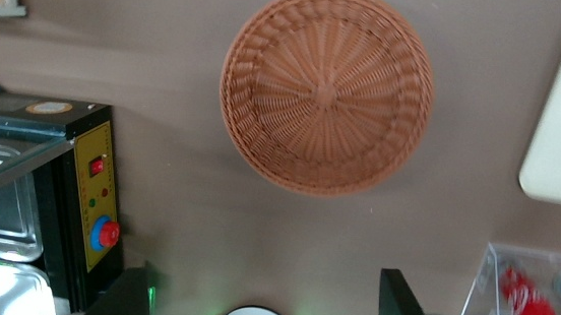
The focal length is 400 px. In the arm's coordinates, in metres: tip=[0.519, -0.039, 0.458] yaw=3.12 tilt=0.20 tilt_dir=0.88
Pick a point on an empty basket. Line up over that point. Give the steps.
Empty basket: at (326, 90)
Where the gripper would land: (323, 88)
Offset right in the image ≈ 0.004 m
Offset up in the image ≈ -0.004 m
Image right, in the arm's axes = (cos(yaw), sin(yaw)) = (cos(3.12), sin(3.12)) = (-1.000, 0.022)
Image up, in the arm's axes = (-sin(yaw), cos(yaw)) = (-0.022, -1.000)
Move = offset right × image right + offset up × image up = 0.004 × (-1.000, 0.022) + (-0.004) × (-0.022, -1.000) = (-0.004, 0.004) m
New position = tip + move = (0.519, -0.039) + (-0.004, 0.004) = (0.515, -0.035) m
Distance to move = √((-0.004)² + 0.004²) = 0.006 m
Lined up before moving (within 0.02 m)? 0.006 < 0.02, so yes
